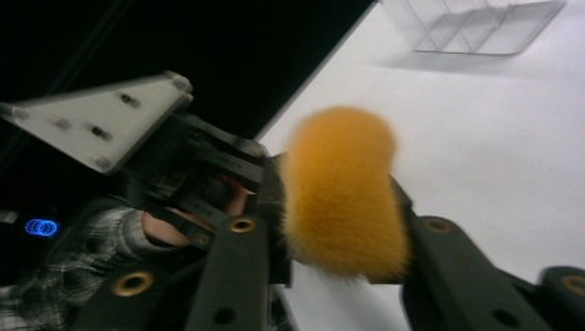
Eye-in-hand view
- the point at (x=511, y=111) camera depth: 0.221m
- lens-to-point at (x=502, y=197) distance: 0.192m
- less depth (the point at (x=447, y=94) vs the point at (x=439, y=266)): The point at (x=439, y=266)
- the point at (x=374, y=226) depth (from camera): 0.072m
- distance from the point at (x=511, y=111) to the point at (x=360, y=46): 0.275m
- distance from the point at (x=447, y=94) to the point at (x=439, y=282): 0.260m
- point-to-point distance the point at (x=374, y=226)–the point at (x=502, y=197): 0.167m
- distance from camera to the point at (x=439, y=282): 0.058m
